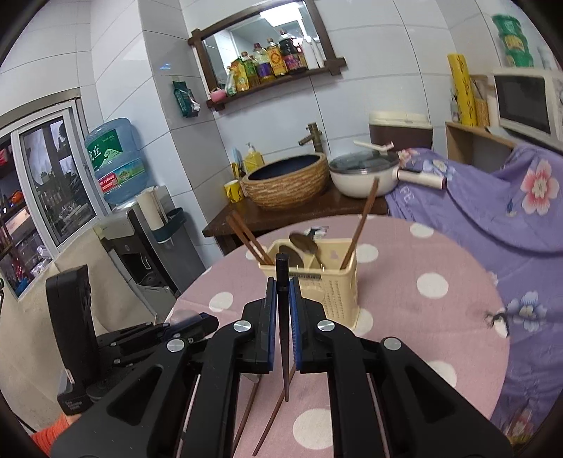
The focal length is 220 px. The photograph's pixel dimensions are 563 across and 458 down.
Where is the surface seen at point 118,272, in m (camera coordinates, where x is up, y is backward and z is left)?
(-0.247, -0.913, 0.885)

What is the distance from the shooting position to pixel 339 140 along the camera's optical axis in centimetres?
104.3

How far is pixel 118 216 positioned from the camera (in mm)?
752

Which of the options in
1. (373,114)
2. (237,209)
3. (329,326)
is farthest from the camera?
(237,209)

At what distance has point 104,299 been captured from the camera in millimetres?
795

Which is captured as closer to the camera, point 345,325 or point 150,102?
point 345,325

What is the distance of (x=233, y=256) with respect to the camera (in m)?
0.676

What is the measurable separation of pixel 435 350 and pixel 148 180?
1204mm

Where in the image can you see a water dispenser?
(140, 226)

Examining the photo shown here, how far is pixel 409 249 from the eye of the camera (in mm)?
457

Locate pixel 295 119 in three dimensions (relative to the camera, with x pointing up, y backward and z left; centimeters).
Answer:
(56.5, -103.8, -7.8)

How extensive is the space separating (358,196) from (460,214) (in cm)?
38.0

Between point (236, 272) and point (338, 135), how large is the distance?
0.860 meters

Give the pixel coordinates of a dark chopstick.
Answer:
(282, 317)

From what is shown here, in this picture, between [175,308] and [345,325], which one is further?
[175,308]

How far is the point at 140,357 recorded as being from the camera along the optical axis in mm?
117

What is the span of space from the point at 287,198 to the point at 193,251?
628 mm

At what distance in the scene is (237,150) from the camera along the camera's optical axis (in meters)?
1.187

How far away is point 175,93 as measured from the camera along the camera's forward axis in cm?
80.2
